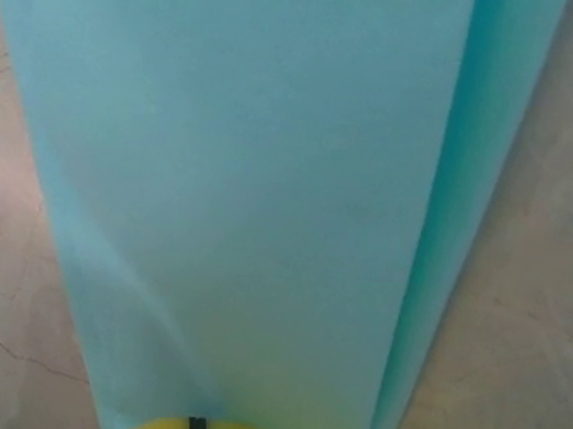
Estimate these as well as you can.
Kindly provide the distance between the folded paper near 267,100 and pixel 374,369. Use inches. Approximately 1.3 in.
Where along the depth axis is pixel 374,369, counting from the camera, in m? The camera is 0.076 m from pixel 374,369.
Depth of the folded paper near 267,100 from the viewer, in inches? Its depth is about 2.8 in.
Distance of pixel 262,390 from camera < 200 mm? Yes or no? yes
